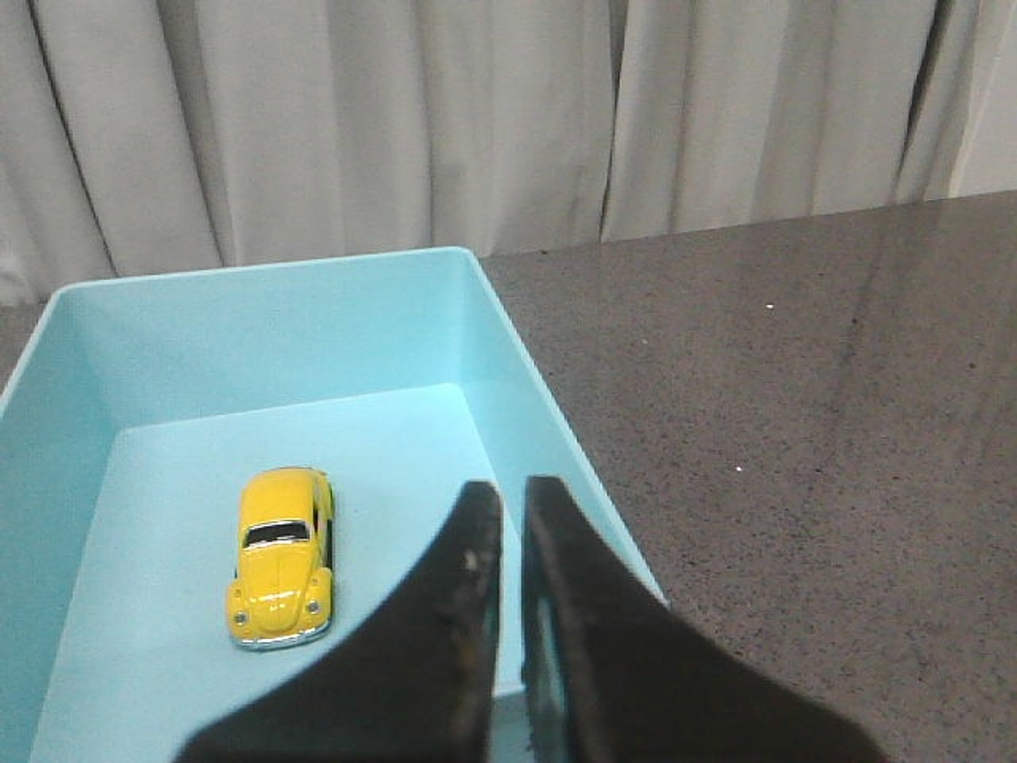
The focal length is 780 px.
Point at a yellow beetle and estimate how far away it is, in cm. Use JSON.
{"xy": [285, 558], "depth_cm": 36.6}
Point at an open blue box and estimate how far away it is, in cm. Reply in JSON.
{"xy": [533, 374], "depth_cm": 37.2}
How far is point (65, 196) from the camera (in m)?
0.59
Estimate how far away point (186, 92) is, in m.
0.59
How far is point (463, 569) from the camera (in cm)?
8.4
